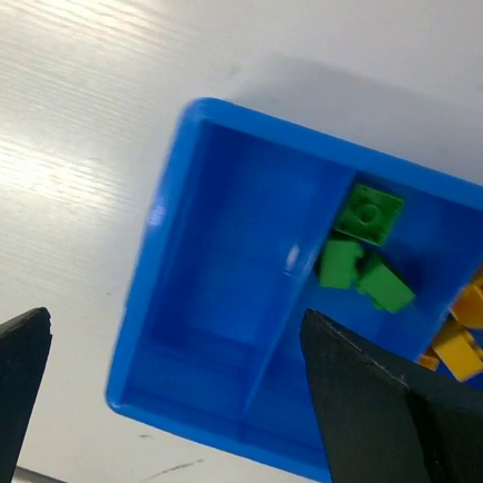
Input: In this gripper-camera shot, is the yellow lego at (455, 345) positioned more than 0.1 m from the fingertips, measured point to point?
Output: Yes.
Input: Tell me: right or left, which direction moves the gripper away from the green lego brick at (372, 210)?
Output: left
Input: what move in the camera's directions, left/right, up/down and forward/back, gets the yellow lego at (455, 345) to where the blue bin at (208, 366) is? [m] A rough figure will do. Count left and down and forward as positive.
Output: [0.16, 0.03, 0.05]
